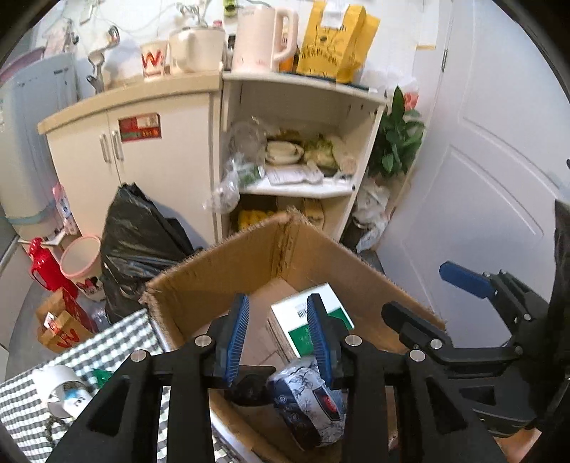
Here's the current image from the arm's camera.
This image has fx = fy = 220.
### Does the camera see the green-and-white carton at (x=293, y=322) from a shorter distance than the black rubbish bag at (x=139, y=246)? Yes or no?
yes

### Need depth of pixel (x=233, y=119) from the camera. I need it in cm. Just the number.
62.2

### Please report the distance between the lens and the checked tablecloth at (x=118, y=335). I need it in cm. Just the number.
23.6

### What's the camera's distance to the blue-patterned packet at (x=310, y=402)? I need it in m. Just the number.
0.200

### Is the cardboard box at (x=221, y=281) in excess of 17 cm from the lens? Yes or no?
yes

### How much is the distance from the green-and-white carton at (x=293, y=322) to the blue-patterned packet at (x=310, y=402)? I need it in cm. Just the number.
10.5

